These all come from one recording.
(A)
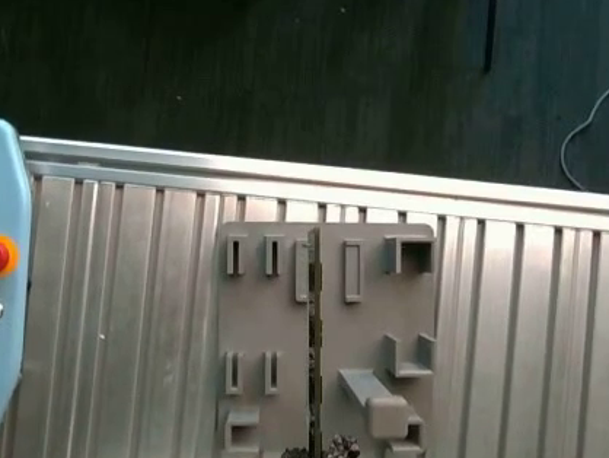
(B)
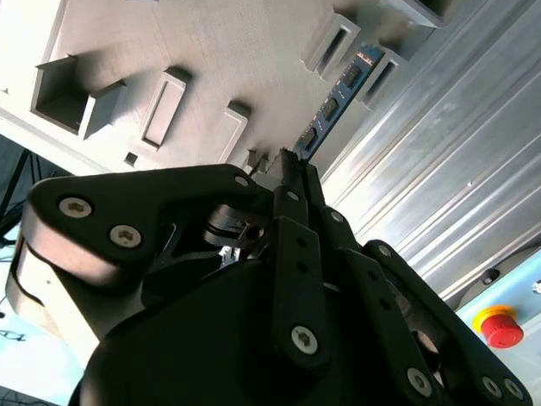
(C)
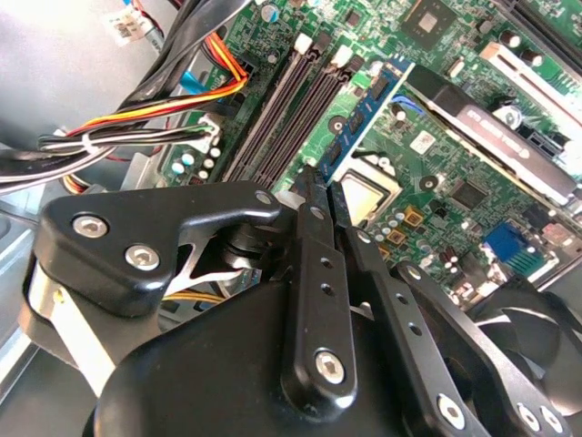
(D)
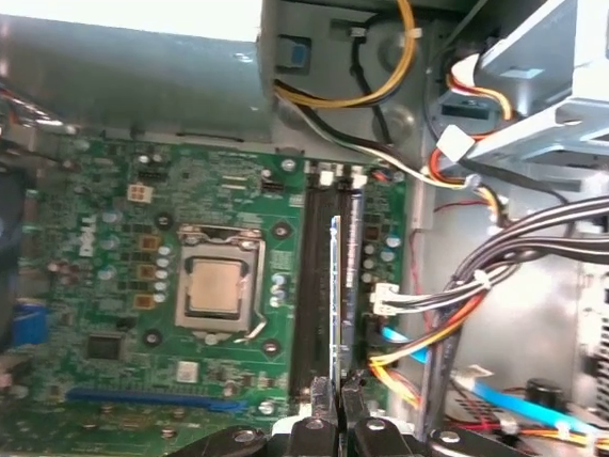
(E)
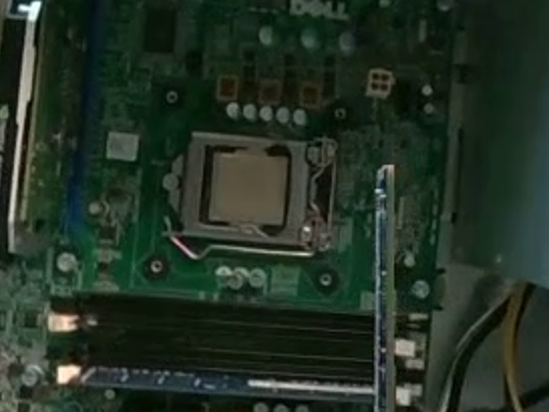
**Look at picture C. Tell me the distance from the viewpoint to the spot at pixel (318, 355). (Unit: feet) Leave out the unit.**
0.2

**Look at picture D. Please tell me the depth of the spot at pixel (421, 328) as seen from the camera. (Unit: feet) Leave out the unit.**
1.0

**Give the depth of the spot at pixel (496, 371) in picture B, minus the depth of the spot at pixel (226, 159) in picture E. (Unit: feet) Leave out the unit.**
-0.9

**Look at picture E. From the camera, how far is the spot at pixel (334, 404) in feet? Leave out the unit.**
1.2

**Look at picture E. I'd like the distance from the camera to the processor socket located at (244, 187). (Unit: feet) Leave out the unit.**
1.2

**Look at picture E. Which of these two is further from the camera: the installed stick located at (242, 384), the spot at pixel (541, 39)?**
installed stick located at (242, 384)

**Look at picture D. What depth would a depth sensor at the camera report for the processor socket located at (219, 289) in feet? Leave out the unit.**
0.9

